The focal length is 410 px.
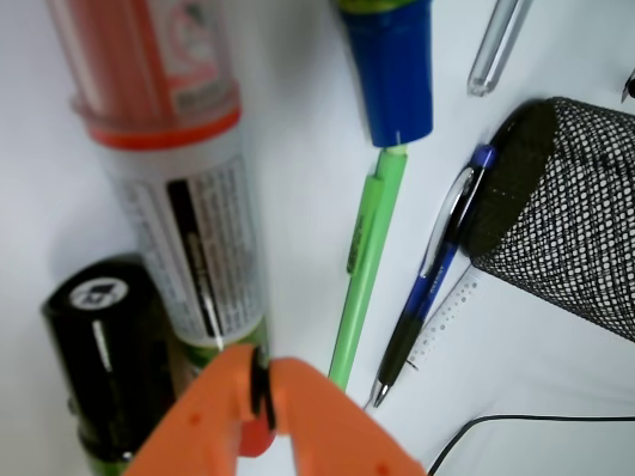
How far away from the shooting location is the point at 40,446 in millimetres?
81

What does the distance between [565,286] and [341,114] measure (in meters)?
0.129

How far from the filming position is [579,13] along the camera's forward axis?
0.186 metres

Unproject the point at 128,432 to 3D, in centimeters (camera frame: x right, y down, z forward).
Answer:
(-3.6, 3.7, 7.5)

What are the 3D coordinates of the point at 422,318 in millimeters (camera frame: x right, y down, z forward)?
(48, 37, 187)

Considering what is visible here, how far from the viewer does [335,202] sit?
118 mm

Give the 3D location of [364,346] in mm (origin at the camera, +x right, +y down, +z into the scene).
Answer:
(21, 48, 178)

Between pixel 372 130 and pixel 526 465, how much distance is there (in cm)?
79.5

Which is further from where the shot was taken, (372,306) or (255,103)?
(372,306)

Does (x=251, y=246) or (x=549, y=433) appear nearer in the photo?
(x=251, y=246)

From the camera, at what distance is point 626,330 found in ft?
0.548

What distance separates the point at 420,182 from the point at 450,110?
0.025 m

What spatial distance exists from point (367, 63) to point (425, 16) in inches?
0.55

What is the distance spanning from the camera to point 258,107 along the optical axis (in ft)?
0.280

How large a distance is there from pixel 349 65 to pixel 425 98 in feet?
0.064

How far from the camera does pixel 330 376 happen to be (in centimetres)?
16.2

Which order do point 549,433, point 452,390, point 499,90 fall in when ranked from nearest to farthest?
point 499,90, point 452,390, point 549,433

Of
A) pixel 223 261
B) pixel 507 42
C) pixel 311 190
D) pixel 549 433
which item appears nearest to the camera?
pixel 223 261

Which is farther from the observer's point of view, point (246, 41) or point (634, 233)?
point (634, 233)

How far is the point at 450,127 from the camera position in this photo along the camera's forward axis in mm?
146

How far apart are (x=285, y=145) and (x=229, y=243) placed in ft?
0.121

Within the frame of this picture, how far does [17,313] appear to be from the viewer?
0.068 metres

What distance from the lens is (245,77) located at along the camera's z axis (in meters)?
0.080
